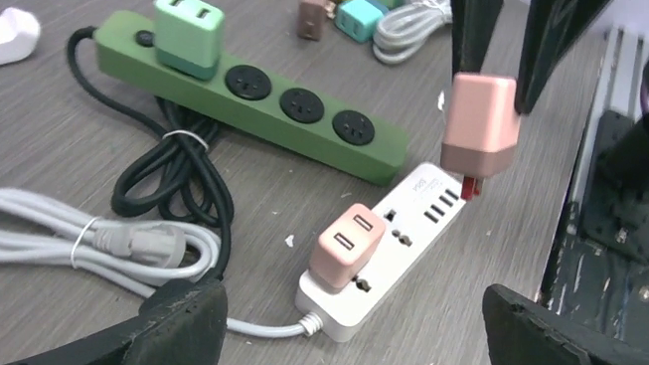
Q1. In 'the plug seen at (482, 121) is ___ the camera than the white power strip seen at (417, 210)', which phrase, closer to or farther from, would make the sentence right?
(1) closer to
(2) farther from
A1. (1)

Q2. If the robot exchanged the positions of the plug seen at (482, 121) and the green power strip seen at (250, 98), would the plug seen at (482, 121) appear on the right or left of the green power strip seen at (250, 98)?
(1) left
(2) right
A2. (1)

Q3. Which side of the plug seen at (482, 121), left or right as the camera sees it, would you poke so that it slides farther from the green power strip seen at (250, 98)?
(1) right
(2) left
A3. (2)

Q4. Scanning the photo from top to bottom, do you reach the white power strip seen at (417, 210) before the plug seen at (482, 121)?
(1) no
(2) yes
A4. (1)

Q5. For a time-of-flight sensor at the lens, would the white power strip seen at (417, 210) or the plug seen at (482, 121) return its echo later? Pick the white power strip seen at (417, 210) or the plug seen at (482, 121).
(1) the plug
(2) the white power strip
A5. (2)

